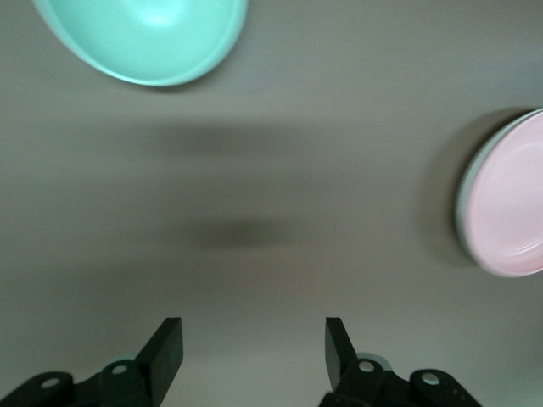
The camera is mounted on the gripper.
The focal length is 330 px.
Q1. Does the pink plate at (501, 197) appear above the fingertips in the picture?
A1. Yes.

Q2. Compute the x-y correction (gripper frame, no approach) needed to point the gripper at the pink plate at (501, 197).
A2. Go 28.2 cm right and 5.4 cm up.

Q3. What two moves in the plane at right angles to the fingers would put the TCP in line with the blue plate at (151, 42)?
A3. It needs 9.3 cm left and 19.0 cm up.

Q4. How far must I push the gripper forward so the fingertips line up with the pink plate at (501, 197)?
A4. The pink plate at (501, 197) is 23.3 cm ahead.

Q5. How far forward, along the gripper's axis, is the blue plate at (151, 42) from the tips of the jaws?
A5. That'd be 12.6 cm.

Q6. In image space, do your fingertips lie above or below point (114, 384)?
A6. The fingertips appear above point (114, 384) in the photo.

